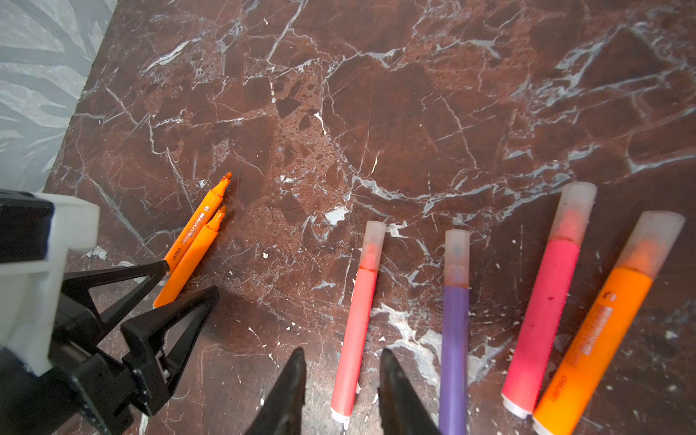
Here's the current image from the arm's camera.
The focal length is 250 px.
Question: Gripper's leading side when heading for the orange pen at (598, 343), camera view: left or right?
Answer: right

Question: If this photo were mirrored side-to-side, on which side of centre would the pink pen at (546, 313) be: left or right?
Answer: left

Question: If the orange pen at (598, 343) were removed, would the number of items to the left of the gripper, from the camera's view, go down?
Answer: no

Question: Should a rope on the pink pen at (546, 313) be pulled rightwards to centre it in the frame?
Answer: no

